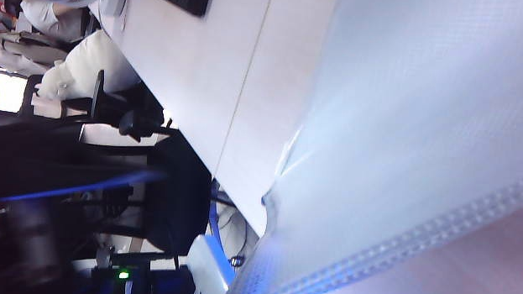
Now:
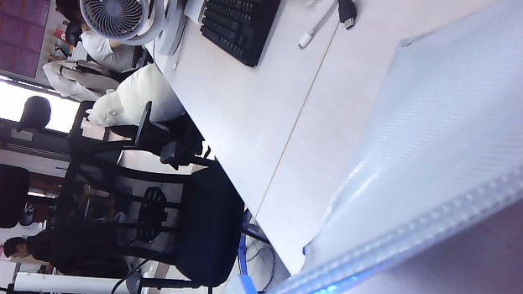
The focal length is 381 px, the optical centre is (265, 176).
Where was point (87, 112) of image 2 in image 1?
[36, 87]
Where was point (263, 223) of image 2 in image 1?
[221, 180]
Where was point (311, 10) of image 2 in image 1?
out of view
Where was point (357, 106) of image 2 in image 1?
[306, 45]
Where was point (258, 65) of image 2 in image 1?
[206, 14]
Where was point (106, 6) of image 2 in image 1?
out of view
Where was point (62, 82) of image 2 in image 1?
[6, 57]
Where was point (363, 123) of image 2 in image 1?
[314, 62]
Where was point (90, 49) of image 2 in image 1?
[33, 19]
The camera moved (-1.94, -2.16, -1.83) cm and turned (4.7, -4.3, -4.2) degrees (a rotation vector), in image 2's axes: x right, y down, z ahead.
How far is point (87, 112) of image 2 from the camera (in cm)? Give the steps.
Same point in image 1: (36, 87)
Lens distortion: small
Corrected for the turn = (36, 87) rotated by (-4.7, 4.3, 4.2) degrees = (82, 108)
Parallax in x = 82 - 87 = -5 px, too small to triangulate
Depth ~ 219.8 cm
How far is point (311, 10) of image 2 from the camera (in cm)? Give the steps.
Same point in image 1: out of view, so can't triangulate
Depth ~ 55.0 cm
